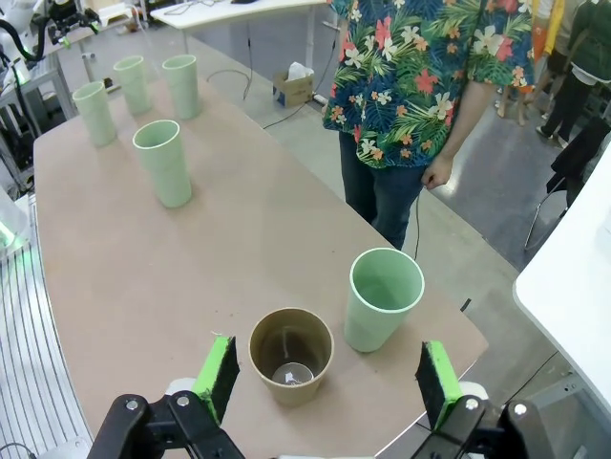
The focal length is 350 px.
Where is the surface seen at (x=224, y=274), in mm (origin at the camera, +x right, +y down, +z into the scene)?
(-140, 53, 576)

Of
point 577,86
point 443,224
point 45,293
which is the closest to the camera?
point 45,293

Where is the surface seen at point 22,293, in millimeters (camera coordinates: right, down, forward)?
(-742, 128, 674)

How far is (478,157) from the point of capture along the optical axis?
229.4 centimetres

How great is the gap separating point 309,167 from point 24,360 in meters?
1.854

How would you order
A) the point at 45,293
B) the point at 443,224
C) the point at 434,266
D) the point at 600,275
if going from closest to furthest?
the point at 600,275 → the point at 45,293 → the point at 434,266 → the point at 443,224

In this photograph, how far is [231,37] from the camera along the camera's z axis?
3561 millimetres

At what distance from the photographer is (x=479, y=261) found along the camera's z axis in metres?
1.726

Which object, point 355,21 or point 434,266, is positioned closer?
point 355,21

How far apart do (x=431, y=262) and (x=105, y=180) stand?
5.020 feet

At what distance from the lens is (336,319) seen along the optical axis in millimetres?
533

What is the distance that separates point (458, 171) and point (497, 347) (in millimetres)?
1254

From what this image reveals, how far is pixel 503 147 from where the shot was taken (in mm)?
2397

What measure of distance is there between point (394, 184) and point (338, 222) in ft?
1.150

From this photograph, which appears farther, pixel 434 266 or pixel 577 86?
pixel 577 86

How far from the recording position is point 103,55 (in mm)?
3387

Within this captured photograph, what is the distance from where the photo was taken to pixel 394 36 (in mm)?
610

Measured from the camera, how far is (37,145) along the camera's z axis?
0.819 metres

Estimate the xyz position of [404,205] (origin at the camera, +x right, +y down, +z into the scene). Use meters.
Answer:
(0.295, -0.117, 1.000)

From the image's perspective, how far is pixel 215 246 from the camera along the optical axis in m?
0.612

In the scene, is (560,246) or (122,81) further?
(122,81)

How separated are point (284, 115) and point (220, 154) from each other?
6.183 ft

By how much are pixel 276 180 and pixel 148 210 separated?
0.279m
